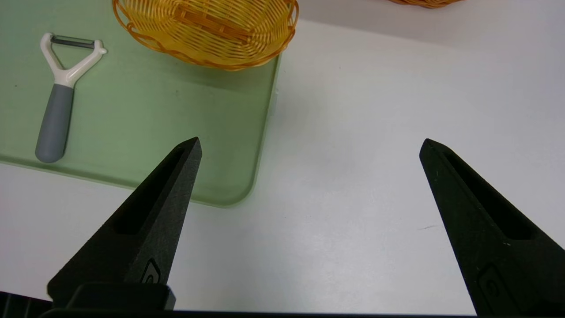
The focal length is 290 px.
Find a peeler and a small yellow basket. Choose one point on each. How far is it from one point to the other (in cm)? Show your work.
Peeler: pixel (58, 106), depth ≈ 30.8 cm
Small yellow basket: pixel (207, 31), depth ≈ 31.3 cm
Difference across the image ≈ 18.2 cm
Depth difference = 31.3 - 30.8 = 0.5 cm
Total distance = √(difference across the image² + depth difference²) = √(18.2² + 0.5²) = 18.2 cm
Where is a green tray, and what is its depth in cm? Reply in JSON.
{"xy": [176, 133], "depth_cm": 32.4}
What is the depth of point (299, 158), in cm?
32.3
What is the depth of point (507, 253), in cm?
6.9
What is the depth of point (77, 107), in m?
0.326
